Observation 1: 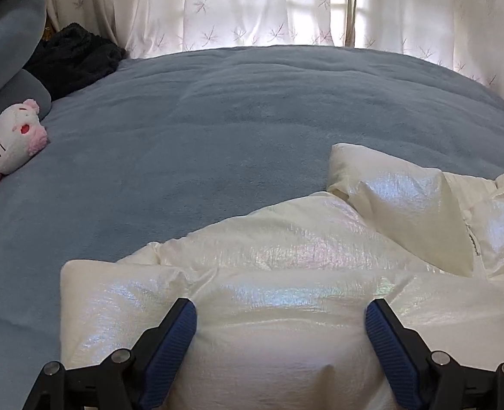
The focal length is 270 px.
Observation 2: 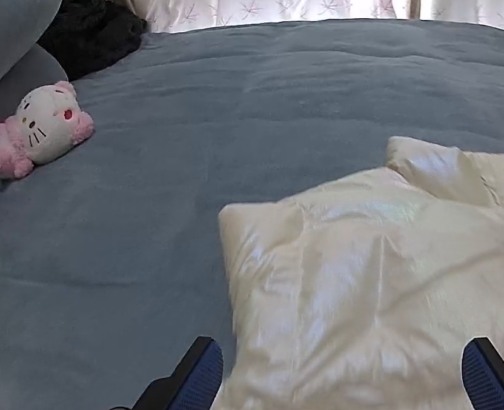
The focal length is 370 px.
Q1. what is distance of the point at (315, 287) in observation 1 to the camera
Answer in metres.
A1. About 0.107 m.

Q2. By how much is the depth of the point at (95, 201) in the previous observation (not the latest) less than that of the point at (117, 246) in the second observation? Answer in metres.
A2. 0.160 m.

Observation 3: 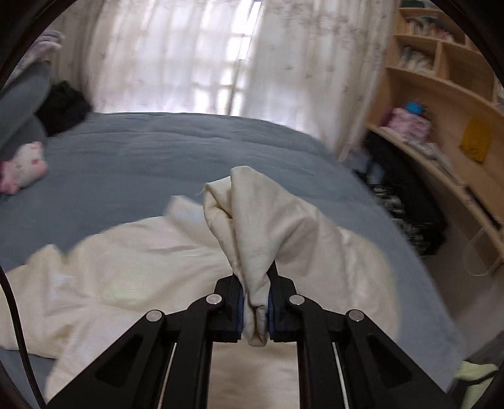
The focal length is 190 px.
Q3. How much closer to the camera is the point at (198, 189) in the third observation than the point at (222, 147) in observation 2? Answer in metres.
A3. 0.077 m.

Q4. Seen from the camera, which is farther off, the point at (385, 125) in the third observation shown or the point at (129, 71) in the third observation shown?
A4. The point at (385, 125) in the third observation shown.

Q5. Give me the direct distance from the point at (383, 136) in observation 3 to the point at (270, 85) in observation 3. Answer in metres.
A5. About 0.741 m.

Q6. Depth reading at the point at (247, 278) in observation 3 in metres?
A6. About 0.098 m.

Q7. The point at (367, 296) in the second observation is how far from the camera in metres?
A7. About 0.236 m.

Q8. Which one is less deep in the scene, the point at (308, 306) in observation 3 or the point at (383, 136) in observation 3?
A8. The point at (308, 306) in observation 3.

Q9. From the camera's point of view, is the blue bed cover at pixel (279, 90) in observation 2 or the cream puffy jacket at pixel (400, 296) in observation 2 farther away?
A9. The blue bed cover.

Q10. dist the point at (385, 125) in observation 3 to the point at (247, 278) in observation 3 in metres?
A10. About 1.359 m.

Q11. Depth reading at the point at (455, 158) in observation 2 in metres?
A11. About 0.337 m.

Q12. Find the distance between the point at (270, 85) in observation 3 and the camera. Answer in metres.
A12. About 0.984 m.

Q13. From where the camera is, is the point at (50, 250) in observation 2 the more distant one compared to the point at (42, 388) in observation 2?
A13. Yes.

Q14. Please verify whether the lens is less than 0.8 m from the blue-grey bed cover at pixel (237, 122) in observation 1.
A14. Yes.

